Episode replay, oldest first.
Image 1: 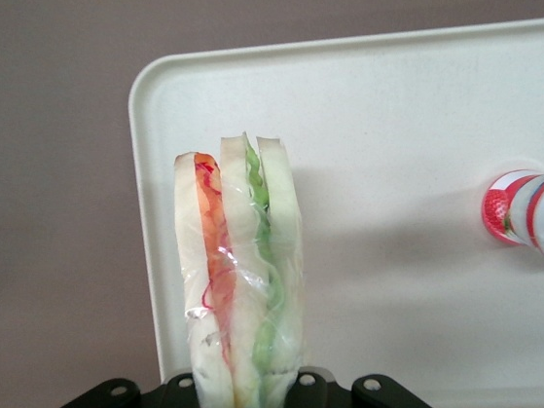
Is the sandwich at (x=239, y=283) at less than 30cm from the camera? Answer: yes
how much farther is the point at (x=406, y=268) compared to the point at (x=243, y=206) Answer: 11cm
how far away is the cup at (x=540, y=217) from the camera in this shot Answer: 18cm
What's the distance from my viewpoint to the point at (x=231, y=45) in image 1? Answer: 26cm
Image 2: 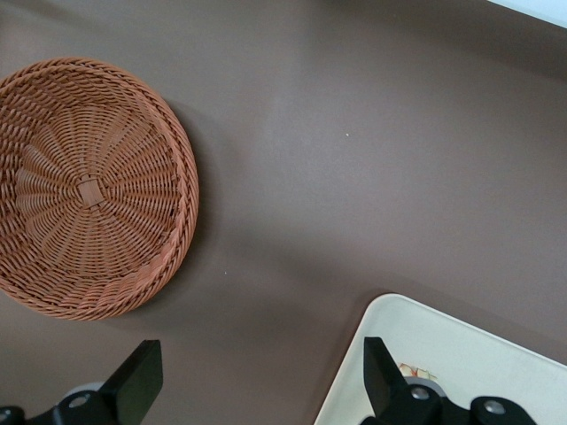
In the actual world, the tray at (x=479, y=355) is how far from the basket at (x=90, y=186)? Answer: 52cm
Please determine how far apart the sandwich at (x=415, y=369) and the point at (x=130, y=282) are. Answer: 36cm
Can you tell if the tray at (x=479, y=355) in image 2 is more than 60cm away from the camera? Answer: no
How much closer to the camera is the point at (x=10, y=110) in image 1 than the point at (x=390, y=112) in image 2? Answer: 13cm
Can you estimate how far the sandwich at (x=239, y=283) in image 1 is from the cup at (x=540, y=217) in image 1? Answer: 16cm
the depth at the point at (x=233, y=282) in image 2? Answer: 43cm
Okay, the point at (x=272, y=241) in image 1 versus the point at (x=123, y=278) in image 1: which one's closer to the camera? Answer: the point at (x=272, y=241) in image 1
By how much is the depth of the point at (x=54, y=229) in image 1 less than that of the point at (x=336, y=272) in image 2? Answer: 14cm
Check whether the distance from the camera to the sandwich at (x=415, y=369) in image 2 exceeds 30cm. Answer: yes
